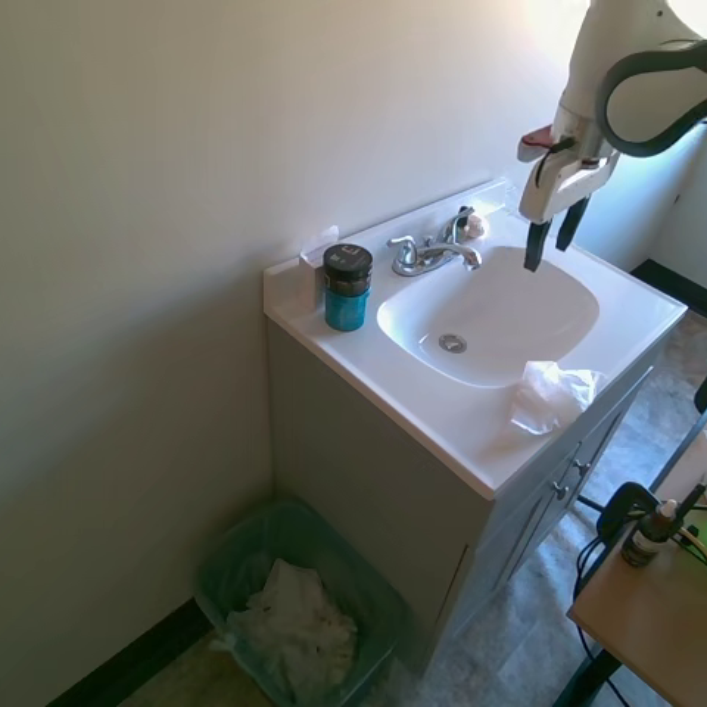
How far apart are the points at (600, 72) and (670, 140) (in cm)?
13.8
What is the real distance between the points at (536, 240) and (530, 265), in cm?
4.6
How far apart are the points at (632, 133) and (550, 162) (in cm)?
12.9
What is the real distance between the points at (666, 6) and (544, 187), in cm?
21.9
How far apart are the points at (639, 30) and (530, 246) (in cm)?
28.3
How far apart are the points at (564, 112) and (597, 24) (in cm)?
9.9
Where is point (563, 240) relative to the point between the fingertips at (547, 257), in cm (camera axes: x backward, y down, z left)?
-1.5, -2.7, -2.8
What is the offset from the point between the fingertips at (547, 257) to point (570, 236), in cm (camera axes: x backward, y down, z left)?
-0.3, -3.1, -3.6
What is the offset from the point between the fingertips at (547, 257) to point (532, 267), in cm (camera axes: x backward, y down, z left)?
3.3, 2.0, 2.9
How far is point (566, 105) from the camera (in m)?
0.706
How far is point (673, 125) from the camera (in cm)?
56.8
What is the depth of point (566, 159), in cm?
72.1
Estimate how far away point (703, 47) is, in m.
0.533
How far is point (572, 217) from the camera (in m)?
0.857
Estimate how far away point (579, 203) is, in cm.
84.0
